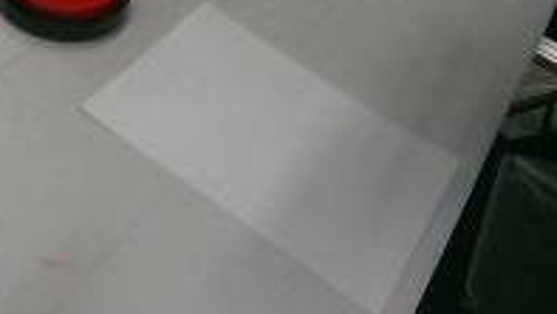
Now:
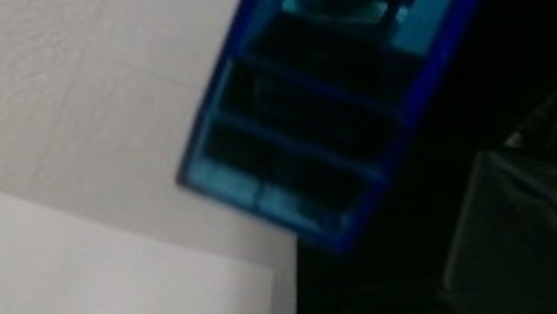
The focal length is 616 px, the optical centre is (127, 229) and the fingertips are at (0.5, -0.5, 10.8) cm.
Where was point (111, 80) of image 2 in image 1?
[372, 6]
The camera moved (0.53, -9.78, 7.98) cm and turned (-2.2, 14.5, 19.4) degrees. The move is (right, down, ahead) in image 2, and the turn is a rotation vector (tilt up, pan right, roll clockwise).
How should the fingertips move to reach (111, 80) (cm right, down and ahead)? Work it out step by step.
Match in image 1: (372, 6)
Lens distortion: small
Without the rotation = (372, 6) rotated by (2.2, -14.5, -19.4) degrees = (123, -50)
Parallax in y = -50 - 80 = -130 px
Pixels from centre = -50 - 229 = -279 px
Depth = (focal length * move down - pixels from centre * move ahead) / parallax = (616 * (-9.78) - (-279) * 7.98) / (-130) = (-6024.48 - (-2226.42)) / (-130) = -3798.06 / (-130) = 29.2 cm
Right of the camera = (x - centre x) * depth / focal length = (111 - 127) * 29.2 / 616 = -0.8 cm
Down from the camera = (y - centre y) * depth / focal length = (80 - 229) * 29.2 / 616 = -7.1 cm
From the fingertips = (right, down, depth) - fingertips = (-0.8, -7.1, 29.2) - (0.5, -0.5, 10.8) = (-1.3, -6.6, 18.4) cm
Would closing now pinch that exact spot? no
